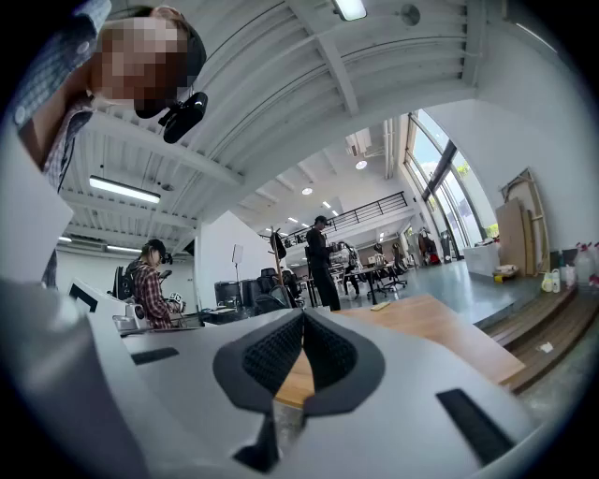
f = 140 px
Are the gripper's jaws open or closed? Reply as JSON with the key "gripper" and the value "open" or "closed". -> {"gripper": "closed"}
The standing person at x=323, y=262 is how far from the camera in cm? -> Around 203 centimetres.
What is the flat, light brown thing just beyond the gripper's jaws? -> A wooden tabletop
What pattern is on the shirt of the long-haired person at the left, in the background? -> Plaid
i need the depth for the surface at x=210, y=184
Give it in cm. -> Around 212 centimetres.
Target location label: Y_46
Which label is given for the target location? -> The target location label is Y_46.
